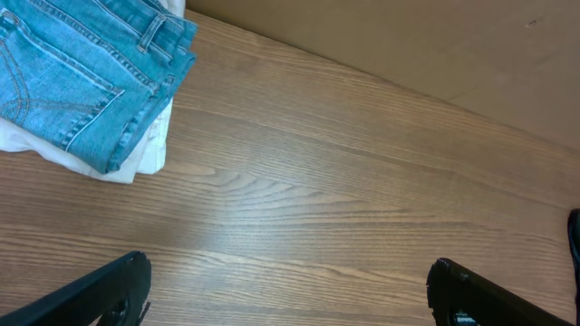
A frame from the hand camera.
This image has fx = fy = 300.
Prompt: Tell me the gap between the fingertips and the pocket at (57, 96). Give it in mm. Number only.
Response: 363

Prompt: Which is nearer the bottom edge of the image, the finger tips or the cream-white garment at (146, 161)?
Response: the finger tips

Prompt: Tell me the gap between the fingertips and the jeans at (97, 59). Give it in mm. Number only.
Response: 368

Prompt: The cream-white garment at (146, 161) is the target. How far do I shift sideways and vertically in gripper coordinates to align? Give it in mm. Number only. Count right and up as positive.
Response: [-200, -102]

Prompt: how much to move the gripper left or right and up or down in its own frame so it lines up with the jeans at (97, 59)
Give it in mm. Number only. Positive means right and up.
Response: [-227, 32]

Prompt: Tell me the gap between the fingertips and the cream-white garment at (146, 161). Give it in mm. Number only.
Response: 369

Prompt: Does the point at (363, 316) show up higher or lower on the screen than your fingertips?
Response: lower

